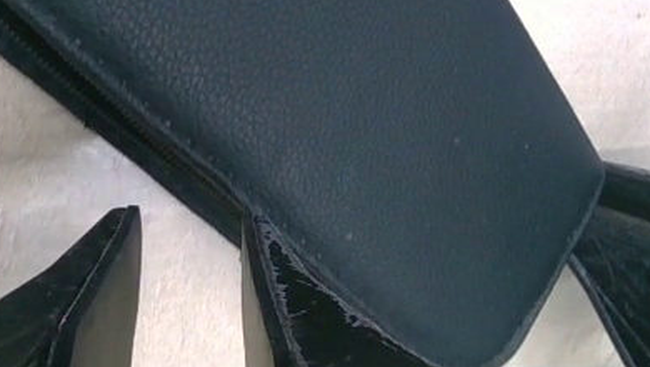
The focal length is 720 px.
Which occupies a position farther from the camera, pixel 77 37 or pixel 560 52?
pixel 560 52

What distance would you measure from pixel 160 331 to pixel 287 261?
0.329 ft

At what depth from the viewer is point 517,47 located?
19.7 cm

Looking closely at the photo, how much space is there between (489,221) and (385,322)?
4.2 cm

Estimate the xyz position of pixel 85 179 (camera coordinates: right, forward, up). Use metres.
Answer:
(-0.059, 0.170, 0.001)

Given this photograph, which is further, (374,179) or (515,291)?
(515,291)

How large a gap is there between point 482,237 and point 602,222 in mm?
60

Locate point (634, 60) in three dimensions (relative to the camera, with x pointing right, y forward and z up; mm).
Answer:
(112, 274, 45)

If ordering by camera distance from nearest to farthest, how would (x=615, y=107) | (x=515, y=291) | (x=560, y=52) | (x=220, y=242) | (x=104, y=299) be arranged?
(x=104, y=299)
(x=220, y=242)
(x=515, y=291)
(x=560, y=52)
(x=615, y=107)

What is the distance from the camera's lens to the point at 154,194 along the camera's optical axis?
183mm

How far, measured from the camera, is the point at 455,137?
0.625 ft

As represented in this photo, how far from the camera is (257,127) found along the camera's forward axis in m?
0.151

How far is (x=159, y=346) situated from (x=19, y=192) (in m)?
0.064

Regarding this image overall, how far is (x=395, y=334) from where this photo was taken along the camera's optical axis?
0.645 ft

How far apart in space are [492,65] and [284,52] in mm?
67

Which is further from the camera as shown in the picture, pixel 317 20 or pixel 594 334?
pixel 594 334

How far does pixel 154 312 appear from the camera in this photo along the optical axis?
0.197m

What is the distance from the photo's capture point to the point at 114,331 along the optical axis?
101 millimetres

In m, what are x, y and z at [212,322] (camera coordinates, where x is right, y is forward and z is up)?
(-0.033, 0.210, -0.040)

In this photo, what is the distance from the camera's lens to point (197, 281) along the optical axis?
0.201 metres

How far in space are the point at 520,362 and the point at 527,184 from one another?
119mm

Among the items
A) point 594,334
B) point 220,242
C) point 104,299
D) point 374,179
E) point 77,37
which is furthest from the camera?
point 594,334

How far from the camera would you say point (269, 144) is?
15.4cm
